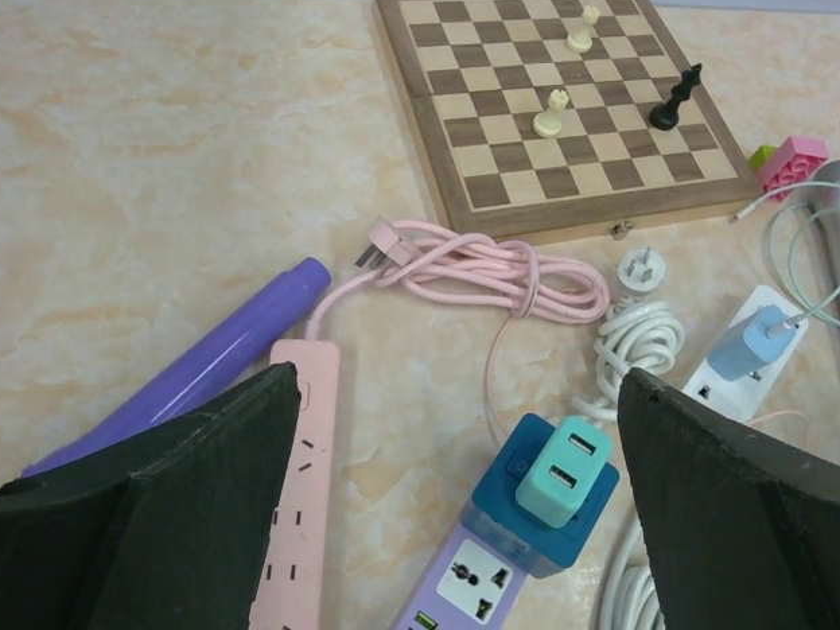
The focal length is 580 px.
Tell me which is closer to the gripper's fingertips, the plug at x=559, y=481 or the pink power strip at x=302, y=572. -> plug
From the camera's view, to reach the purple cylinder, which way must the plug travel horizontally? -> left
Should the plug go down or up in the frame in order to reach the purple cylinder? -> up
